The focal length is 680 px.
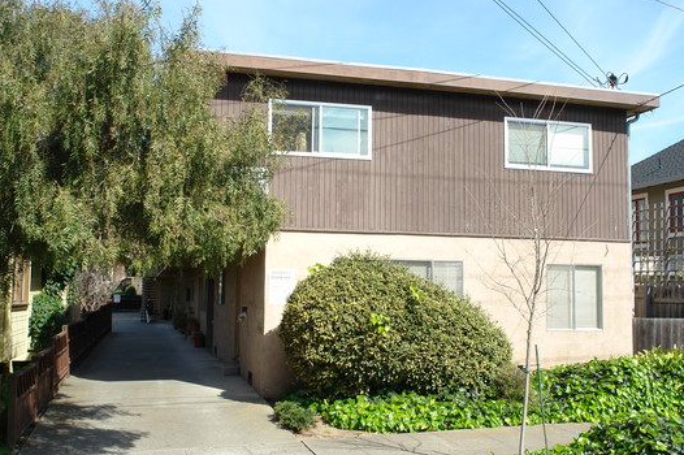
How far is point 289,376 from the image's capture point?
1127 cm

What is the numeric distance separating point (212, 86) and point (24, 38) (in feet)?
6.71

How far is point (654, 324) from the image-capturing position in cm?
1423

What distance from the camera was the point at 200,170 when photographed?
7358 millimetres

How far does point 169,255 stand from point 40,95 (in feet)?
6.54

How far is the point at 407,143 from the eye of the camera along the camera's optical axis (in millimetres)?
12614

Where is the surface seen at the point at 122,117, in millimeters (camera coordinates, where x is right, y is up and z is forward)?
(-2167, 1087, 6744)

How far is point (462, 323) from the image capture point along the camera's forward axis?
33.4 ft

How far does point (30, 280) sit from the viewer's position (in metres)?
15.9

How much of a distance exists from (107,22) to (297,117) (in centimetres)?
508

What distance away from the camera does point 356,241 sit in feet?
39.6

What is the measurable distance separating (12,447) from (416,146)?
8.13 meters

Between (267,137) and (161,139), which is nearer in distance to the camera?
(161,139)

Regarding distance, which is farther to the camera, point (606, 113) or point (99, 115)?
point (606, 113)

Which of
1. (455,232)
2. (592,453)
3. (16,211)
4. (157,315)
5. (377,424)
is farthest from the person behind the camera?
(157,315)

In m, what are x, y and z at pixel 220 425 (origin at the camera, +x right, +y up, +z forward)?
(-1.69, -2.76, 9.54)

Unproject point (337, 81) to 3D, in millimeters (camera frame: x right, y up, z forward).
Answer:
(-81, 2600, 12151)

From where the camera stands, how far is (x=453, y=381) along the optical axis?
10089 mm

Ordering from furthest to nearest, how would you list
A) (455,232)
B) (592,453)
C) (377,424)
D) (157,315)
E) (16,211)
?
(157,315), (455,232), (377,424), (592,453), (16,211)

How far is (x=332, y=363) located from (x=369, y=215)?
3.35 meters

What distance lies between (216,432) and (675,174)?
60.5 feet

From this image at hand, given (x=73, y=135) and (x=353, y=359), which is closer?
(x=73, y=135)

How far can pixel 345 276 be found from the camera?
1050 centimetres
